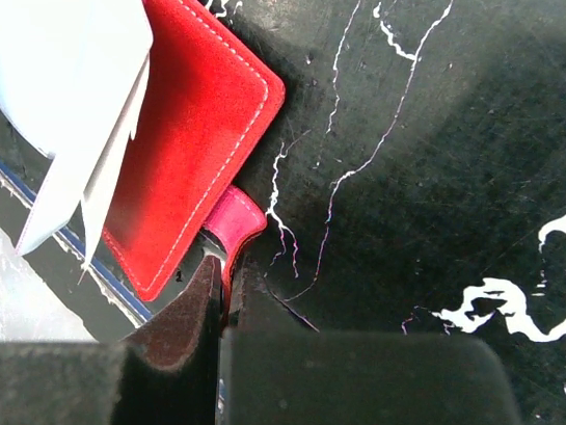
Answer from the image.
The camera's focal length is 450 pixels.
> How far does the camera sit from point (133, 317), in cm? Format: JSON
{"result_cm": 22.0}
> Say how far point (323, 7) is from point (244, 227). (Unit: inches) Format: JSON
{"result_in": 2.8}
